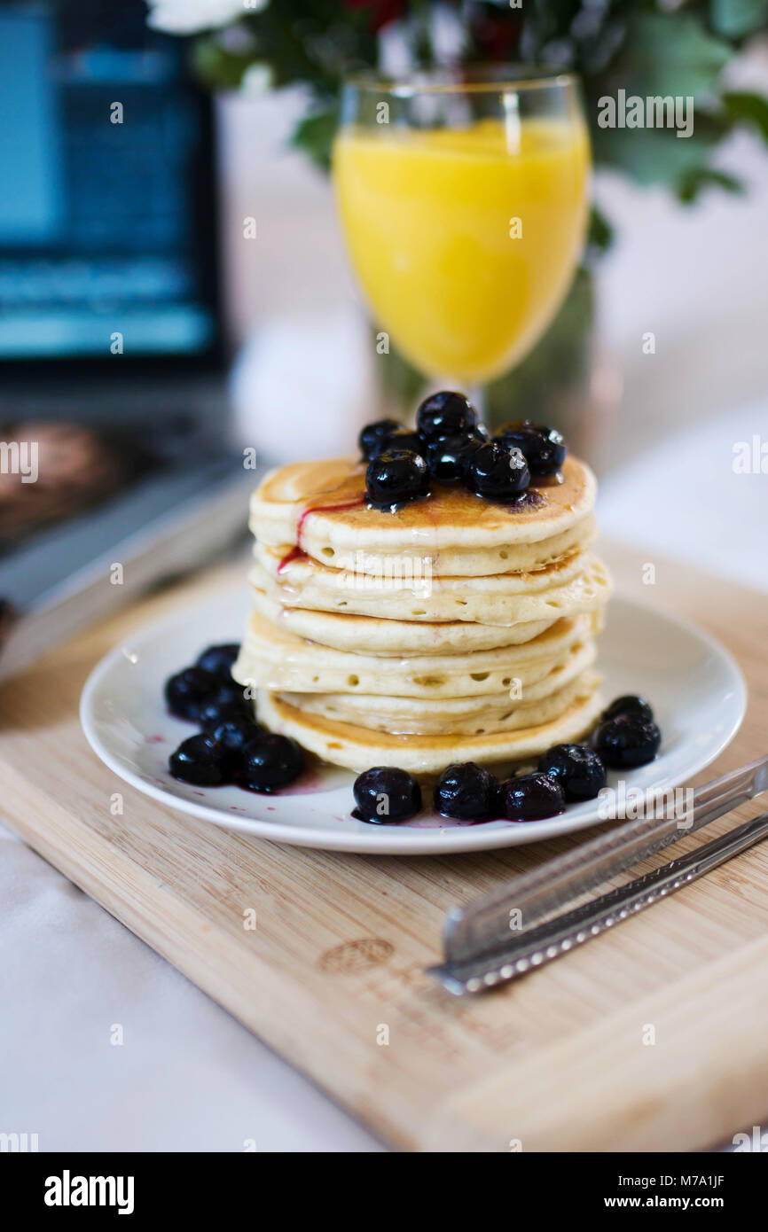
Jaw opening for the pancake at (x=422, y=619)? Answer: The span of the pancake at (x=422, y=619) from edge to edge is 0.080 m.
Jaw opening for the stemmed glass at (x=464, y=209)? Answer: The span of the stemmed glass at (x=464, y=209) from edge to edge is 0.075 m.
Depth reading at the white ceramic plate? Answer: The estimated depth of the white ceramic plate from the camera is 0.446 m.
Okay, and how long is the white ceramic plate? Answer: The span of the white ceramic plate along its longest direction is 0.156 m.
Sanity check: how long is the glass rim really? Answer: The maximum extent of the glass rim is roughly 0.071 m.
